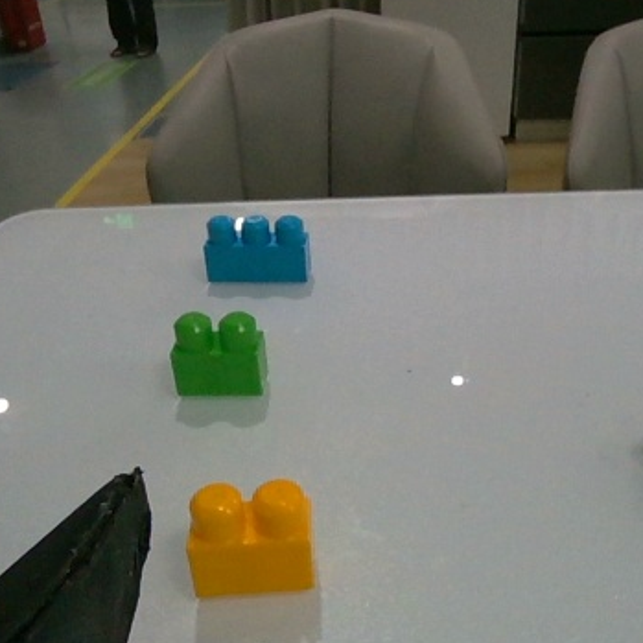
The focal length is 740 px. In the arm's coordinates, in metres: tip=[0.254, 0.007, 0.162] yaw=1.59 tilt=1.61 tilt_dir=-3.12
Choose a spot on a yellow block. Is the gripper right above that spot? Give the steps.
Yellow block: at (251, 546)
Where the gripper would land: below the image
Offset right in the image ≈ -0.058 m
Offset up in the image ≈ 0.195 m
Image right, in the arm's axes = (cos(yaw), sin(yaw)) = (cos(1.59), sin(1.59)) = (-0.019, 1.000)
Image up, in the arm's axes = (-sin(yaw), cos(yaw)) = (-1.000, -0.019)
Move = offset right · image right + offset up · image up = -0.058 · (-0.019, 1.000) + 0.195 · (-1.000, -0.019) = (-0.194, -0.062) m
Target = tip + move = (0.254, 0.007) + (-0.194, -0.062) = (0.060, -0.055) m
Length of the move = √((-0.194)² + (-0.062)²) = 0.204 m
Lined up (within 0.02 m)? 0.204 ≥ 0.02, so no
